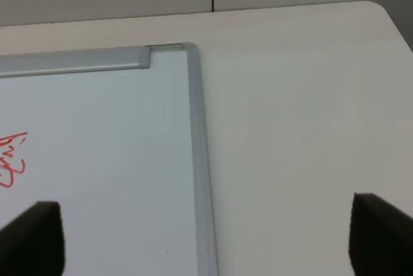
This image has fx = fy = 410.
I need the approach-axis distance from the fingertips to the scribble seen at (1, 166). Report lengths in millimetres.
325
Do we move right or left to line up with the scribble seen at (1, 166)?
left
